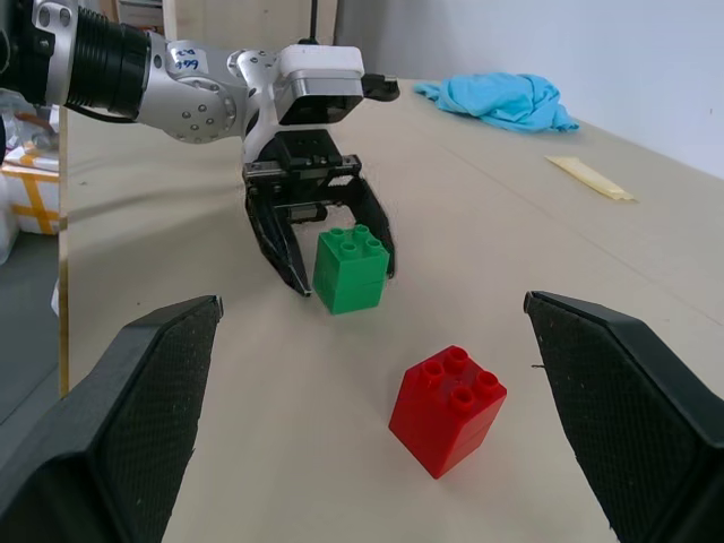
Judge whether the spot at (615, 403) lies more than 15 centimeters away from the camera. no
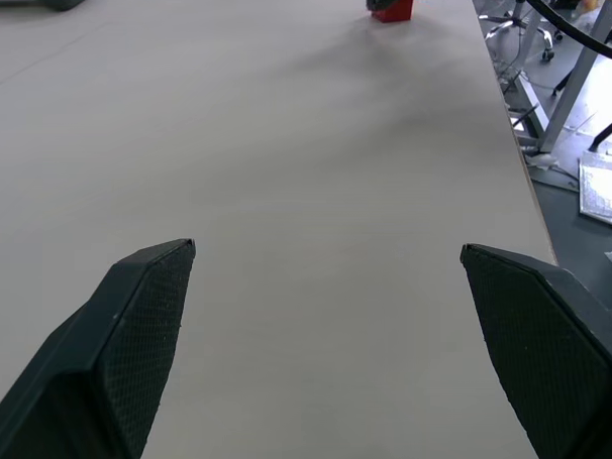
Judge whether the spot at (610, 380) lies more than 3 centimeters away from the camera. yes
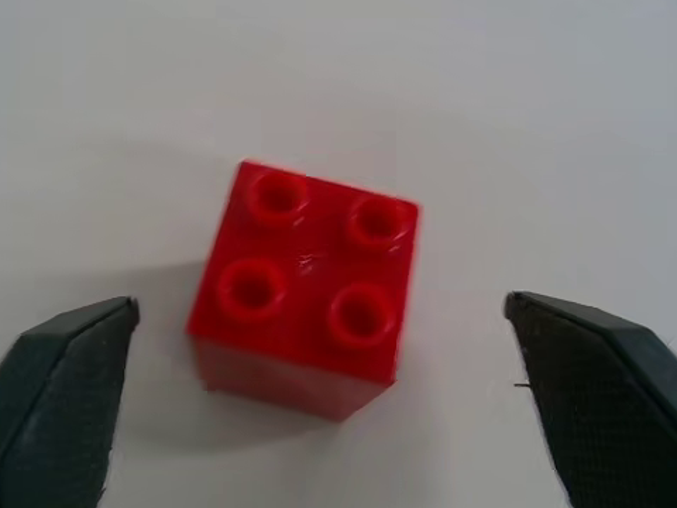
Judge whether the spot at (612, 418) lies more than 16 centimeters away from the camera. no
